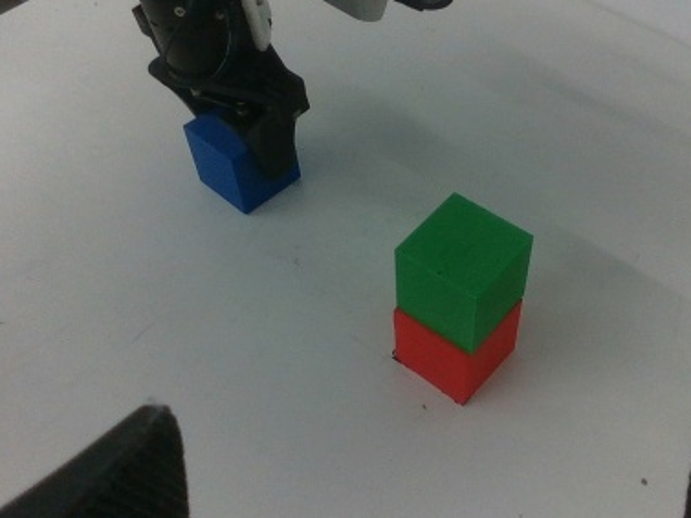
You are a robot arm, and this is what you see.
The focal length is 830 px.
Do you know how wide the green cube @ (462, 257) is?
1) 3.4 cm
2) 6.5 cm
2) 6.5 cm
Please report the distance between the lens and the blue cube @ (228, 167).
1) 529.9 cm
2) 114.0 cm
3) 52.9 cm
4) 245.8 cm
3) 52.9 cm
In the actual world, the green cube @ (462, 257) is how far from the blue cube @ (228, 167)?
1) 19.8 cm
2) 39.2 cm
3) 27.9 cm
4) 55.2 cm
1) 19.8 cm
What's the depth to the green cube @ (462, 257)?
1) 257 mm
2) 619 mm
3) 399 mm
3) 399 mm
